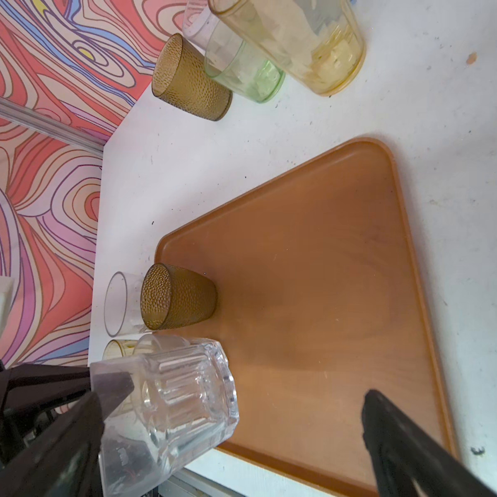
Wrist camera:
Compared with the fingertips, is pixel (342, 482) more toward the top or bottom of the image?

bottom

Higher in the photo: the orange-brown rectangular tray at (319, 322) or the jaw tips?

the orange-brown rectangular tray at (319, 322)

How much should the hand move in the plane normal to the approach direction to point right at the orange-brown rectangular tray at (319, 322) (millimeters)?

87 mm to the right, 85 mm down

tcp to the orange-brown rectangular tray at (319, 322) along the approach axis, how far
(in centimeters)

13.7 cm

